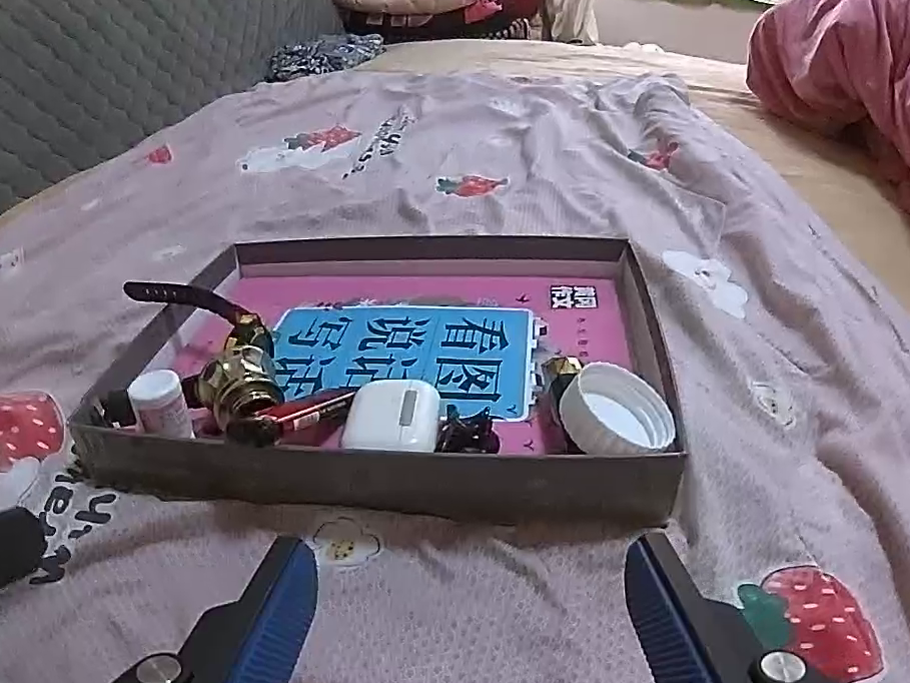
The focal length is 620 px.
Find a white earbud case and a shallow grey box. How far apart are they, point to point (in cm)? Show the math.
White earbud case: pixel (393, 416), depth ≈ 28.1 cm
Shallow grey box: pixel (381, 484), depth ≈ 25.9 cm
Gap in the image plane ≈ 2.8 cm
Depth gap = 28.1 - 25.9 = 2.2 cm
Straight-line distance = √(gap in the image plane² + depth gap²) = √(2.8² + 2.2²) = 3.6 cm
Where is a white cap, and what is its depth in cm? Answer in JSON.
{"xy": [619, 411], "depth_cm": 26.3}
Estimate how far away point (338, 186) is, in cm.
60.5
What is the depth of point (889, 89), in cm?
62.6
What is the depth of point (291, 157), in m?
0.694
